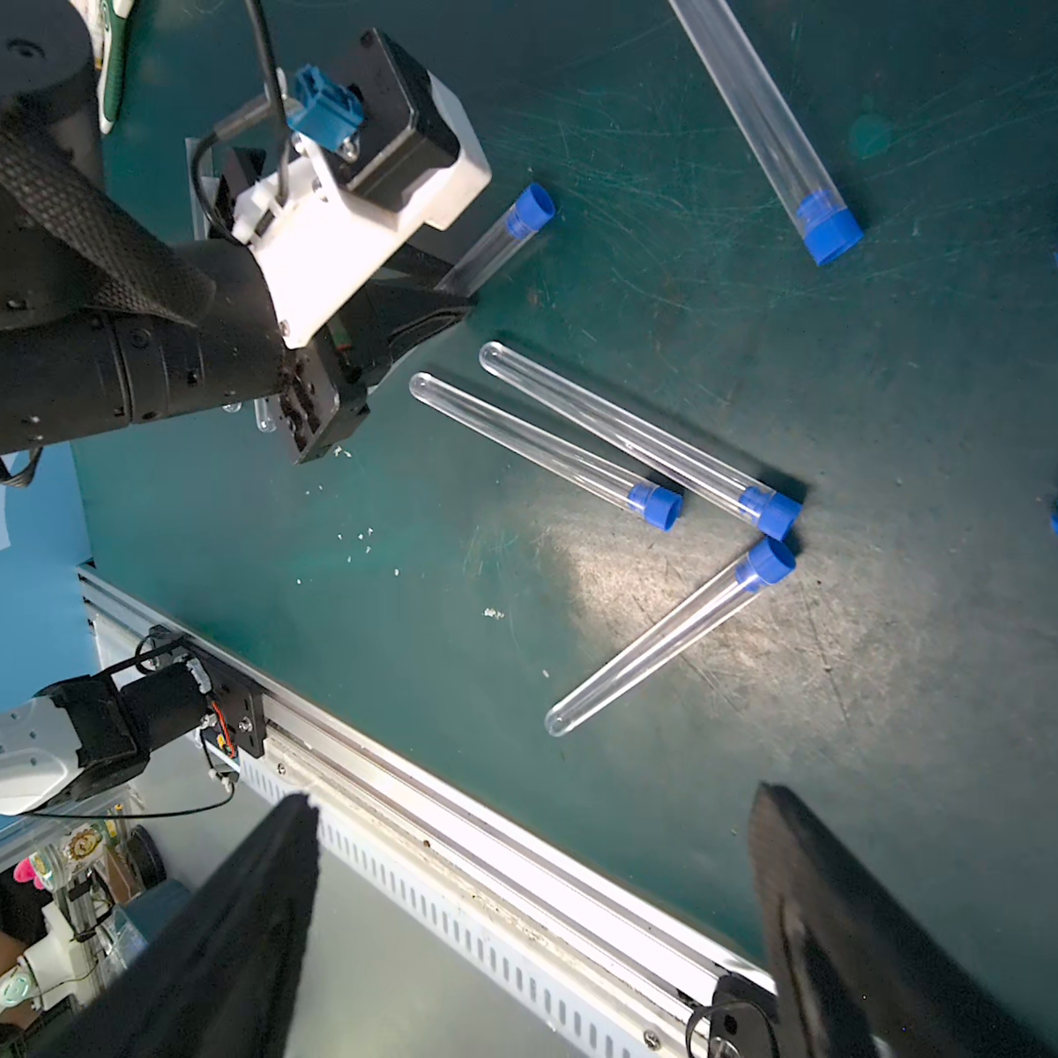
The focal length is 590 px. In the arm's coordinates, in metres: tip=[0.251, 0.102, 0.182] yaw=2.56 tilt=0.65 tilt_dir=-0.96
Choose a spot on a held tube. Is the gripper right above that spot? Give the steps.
Held tube: at (492, 249)
Where the gripper would land: (777, 552)
Gap right in the picture ≈ -0.142 m
Gap up in the picture ≈ 0.112 m
Picture right, in the arm's axes = (cos(yaw), sin(yaw)) = (cos(2.56), sin(2.56)) = (-0.836, 0.549)
Picture up, in the arm's axes = (-sin(yaw), cos(yaw)) = (-0.549, -0.836)
Move = gap right * picture right + gap up * picture up = -0.142 * (-0.836, 0.549) + 0.112 * (-0.549, -0.836) = (0.057, -0.172) m
New position = tip + move = (0.251, 0.102) + (0.057, -0.172) = (0.308, -0.070) m
Distance to move = sqrt(0.057^2 + (-0.172)^2) = 0.181 m
Lined up (within 0.02 m)? 0.181 >= 0.02, so no
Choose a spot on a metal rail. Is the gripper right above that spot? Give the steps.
Metal rail: at (479, 870)
Where the gripper would land: (777, 552)
Gap right in the picture ≈ -0.165 m
Gap up in the picture ≈ -0.242 m
Picture right, in the arm's axes = (cos(yaw), sin(yaw)) = (cos(2.56), sin(2.56)) = (-0.836, 0.549)
Picture up, in the arm's axes = (-sin(yaw), cos(yaw)) = (-0.549, -0.836)
Move = gap right * picture right + gap up * picture up = -0.165 * (-0.836, 0.549) + (-0.242) * (-0.549, -0.836) = (0.271, 0.112) m
New position = tip + move = (0.251, 0.102) + (0.271, 0.112) = (0.522, 0.214) m
Distance to move = sqrt(0.271^2 + 0.112^2) = 0.293 m
Lined up (within 0.02 m)? 0.293 >= 0.02, so no
